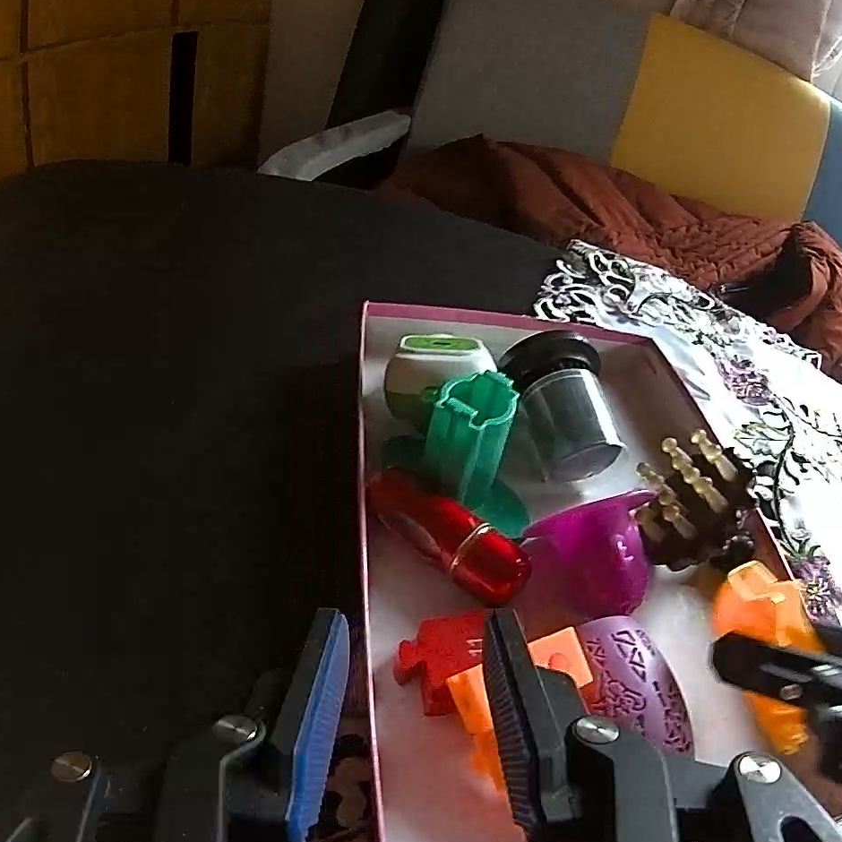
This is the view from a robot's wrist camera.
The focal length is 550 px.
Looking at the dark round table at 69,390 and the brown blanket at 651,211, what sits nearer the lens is the dark round table.
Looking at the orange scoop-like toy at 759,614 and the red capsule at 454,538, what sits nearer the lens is the orange scoop-like toy.
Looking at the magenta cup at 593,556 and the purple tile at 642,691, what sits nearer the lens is the purple tile.
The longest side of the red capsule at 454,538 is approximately seven centimetres.
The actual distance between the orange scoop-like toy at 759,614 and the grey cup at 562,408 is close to thirteen centimetres.
